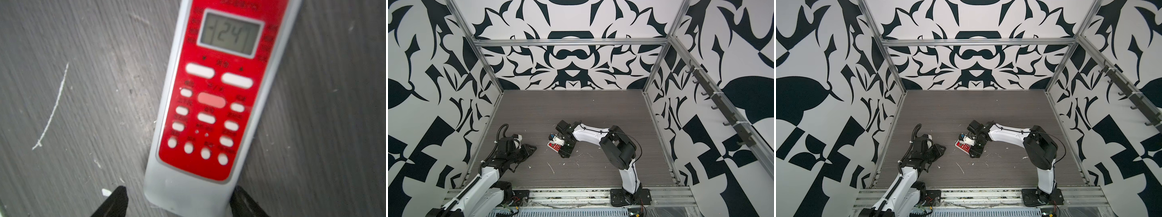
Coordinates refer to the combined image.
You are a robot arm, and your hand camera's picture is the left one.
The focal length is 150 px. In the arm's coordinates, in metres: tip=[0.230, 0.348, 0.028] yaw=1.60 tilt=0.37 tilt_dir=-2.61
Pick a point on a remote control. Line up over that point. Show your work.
Remote control: pixel (221, 101)
Going straight down, the gripper lands at: (178, 194)
Error right in the picture ≈ 0.024 m
Error up in the picture ≈ 0.055 m
Picture right, in the arm's axes = (cos(yaw), sin(yaw)) = (cos(1.60), sin(1.60)) = (-0.029, 1.000)
Picture up, in the arm's axes = (-sin(yaw), cos(yaw)) = (-1.000, -0.029)
Move = error right × picture right + error up × picture up = 0.024 × (-0.029, 1.000) + 0.055 × (-1.000, -0.029) = (-0.056, 0.022) m
Target = tip + move = (0.230, 0.348) + (-0.056, 0.022) = (0.174, 0.370) m
Distance to move = √((-0.056)² + 0.022²) = 0.060 m
Already lined up (within 0.02 m)? 0.060 ≥ 0.02, so no
